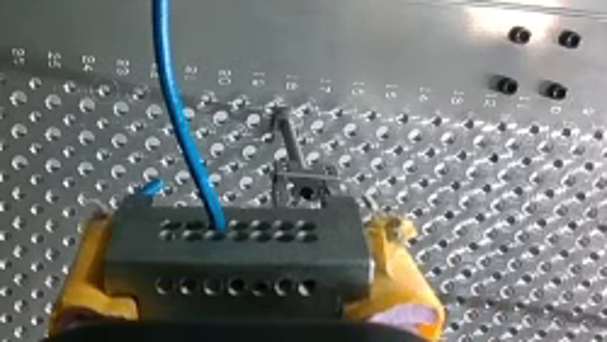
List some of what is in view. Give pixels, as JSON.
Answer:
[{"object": "blue cable", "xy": [173, 83]}, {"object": "grey connector", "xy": [234, 248]}]

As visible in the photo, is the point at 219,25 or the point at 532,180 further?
the point at 532,180

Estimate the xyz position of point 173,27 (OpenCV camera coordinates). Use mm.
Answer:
(-75, -82, 416)

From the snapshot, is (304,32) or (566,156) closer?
(304,32)

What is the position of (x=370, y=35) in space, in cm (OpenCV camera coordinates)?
(3.8, -7.9, 43.0)

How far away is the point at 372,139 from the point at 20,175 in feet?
0.71

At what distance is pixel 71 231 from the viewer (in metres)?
0.45

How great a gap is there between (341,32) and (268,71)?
0.155ft

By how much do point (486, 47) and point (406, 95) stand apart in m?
0.05

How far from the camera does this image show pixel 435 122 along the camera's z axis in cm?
45.5

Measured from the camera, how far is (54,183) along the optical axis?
0.44 metres

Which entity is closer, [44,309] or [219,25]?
[219,25]

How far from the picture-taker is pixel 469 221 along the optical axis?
0.48m

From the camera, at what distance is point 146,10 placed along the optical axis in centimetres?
41.1

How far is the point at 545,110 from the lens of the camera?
45.7 centimetres

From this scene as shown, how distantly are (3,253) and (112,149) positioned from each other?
0.335 feet

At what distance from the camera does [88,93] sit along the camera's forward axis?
42.3cm

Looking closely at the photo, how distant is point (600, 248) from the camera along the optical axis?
494mm
